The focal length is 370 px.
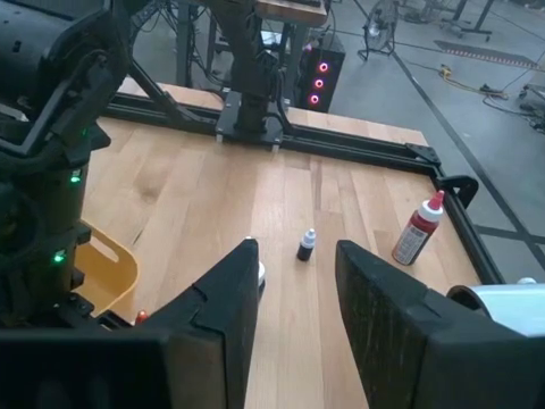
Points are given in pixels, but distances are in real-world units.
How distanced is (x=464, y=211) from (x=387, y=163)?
0.547 feet

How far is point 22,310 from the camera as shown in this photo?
8.63 inches

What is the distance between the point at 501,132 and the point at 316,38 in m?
1.845

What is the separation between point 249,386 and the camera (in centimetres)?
35.4

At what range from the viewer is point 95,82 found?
0.623 feet

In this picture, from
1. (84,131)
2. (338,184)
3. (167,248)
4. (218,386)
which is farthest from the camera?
(338,184)

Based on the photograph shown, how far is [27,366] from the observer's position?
0.035 m

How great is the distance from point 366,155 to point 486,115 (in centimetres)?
346.1

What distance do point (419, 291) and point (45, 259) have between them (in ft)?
0.737

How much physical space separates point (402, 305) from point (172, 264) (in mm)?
416

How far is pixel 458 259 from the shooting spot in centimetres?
55.8

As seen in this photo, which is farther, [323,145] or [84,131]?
[323,145]

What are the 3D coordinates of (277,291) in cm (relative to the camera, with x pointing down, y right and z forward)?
(10.6, 0.6, 45.0)

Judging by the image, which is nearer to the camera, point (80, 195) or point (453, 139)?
point (80, 195)

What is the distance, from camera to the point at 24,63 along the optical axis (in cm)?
16.8

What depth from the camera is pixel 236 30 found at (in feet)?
1.546

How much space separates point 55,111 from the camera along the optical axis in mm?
175

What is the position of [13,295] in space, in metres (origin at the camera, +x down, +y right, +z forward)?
(0.053, -0.151, 0.208)

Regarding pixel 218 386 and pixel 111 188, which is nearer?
pixel 218 386

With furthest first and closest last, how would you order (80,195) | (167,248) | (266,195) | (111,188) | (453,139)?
(453,139) > (266,195) > (111,188) > (167,248) > (80,195)

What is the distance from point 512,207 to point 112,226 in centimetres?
254.1

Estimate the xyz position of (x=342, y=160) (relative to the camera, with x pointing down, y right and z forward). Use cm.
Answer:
(-8.5, 13.5, 72.3)

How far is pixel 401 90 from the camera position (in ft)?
11.925
